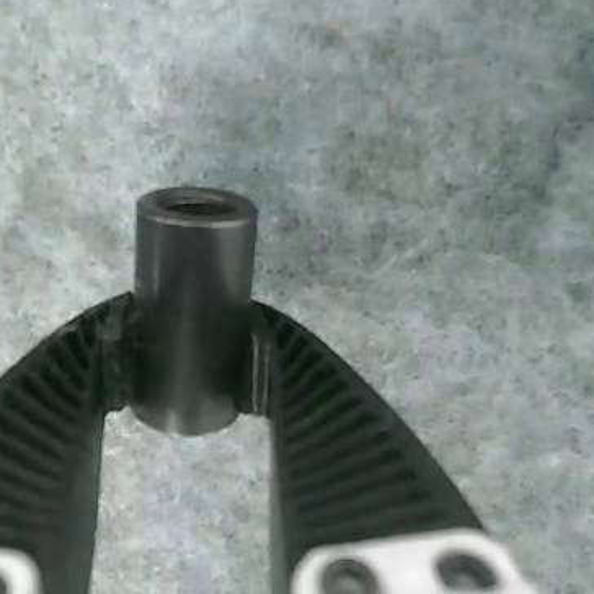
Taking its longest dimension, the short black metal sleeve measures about four centimetres.
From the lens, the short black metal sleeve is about eleven centimetres away.
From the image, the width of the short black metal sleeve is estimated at two centimetres.
